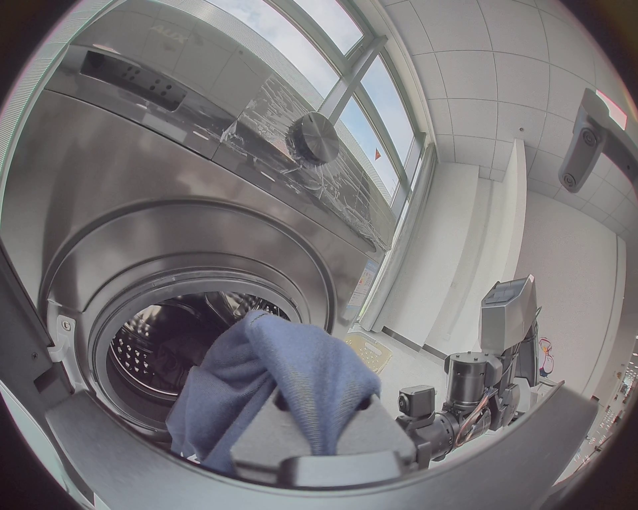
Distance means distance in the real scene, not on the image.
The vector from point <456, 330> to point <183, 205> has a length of 2.78 m.
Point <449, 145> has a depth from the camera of 1.84 m.
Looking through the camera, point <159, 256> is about 0.12 m away.
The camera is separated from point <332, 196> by 0.21 m.
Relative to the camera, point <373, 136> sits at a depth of 1.39 m.
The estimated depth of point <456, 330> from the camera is 1.79 m.
